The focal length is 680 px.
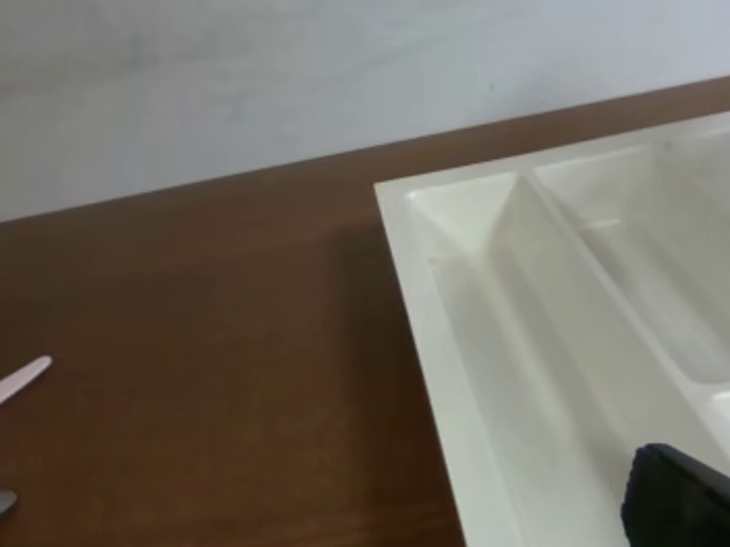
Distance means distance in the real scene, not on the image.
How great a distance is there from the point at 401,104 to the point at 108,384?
0.350 metres

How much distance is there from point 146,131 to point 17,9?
0.468ft

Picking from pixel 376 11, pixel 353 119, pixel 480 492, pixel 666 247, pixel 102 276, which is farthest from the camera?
pixel 353 119

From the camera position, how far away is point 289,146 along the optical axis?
0.607 metres

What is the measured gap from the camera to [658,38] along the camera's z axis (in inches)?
22.99

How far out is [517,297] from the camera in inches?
15.48

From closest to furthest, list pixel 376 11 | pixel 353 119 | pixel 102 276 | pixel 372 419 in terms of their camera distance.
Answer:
pixel 372 419 → pixel 102 276 → pixel 376 11 → pixel 353 119

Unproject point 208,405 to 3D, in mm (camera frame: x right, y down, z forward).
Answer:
(-85, 71, 361)

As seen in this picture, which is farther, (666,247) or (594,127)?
(594,127)

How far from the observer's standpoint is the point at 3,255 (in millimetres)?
562

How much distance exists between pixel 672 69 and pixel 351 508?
1.630 ft

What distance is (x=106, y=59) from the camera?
21.75 inches

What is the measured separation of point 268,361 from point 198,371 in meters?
0.042

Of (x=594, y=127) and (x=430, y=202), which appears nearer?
(x=430, y=202)

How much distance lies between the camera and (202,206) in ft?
1.872

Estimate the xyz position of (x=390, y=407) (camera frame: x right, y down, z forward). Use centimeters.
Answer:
(1.2, 6.6, 34.0)

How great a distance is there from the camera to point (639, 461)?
0.098 m

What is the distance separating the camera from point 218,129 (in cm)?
59.3

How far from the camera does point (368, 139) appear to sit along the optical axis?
0.610 m

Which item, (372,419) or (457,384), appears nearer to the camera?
(457,384)

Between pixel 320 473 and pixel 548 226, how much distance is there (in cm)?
17.9

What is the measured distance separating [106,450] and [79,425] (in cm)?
3.2

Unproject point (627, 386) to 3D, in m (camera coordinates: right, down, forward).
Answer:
(0.109, 0.047, 0.293)
